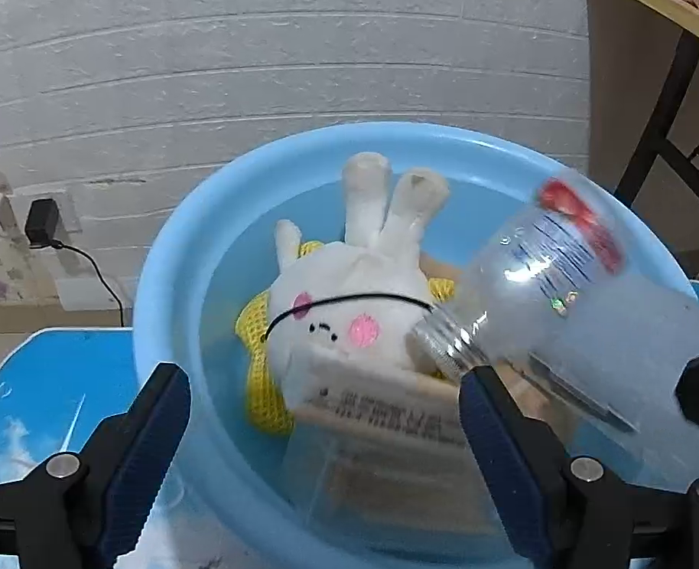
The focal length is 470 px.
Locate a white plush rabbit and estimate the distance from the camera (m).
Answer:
[359, 302], 0.180 m

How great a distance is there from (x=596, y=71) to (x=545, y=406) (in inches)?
27.57

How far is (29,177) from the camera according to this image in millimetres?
597

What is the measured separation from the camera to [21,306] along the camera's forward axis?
78.9cm

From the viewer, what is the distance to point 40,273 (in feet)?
2.454

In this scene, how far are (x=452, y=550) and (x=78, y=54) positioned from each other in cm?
64.7

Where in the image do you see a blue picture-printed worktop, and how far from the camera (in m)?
(53, 371), 0.238 m

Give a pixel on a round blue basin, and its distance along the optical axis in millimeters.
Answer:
[198, 272], 196 millimeters

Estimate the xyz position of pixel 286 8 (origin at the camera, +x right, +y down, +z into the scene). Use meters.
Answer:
(-0.076, -0.344, 0.510)

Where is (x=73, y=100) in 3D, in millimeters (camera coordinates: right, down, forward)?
(-379, -248, 529)

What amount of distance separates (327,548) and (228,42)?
0.581 meters

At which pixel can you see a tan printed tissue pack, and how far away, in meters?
(382, 425), 0.133 meters

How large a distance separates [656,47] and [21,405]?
0.966 metres

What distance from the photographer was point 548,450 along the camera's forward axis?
0.081 metres

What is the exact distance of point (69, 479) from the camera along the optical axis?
0.067 m

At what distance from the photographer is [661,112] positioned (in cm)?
60.0

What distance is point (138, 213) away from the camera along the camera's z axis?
700mm

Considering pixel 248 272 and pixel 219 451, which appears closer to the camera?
pixel 219 451

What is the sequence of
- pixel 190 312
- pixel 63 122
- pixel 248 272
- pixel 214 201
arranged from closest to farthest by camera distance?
1. pixel 190 312
2. pixel 214 201
3. pixel 248 272
4. pixel 63 122

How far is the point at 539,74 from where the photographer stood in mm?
644

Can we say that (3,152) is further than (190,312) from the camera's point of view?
Yes

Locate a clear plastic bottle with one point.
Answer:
(534,287)
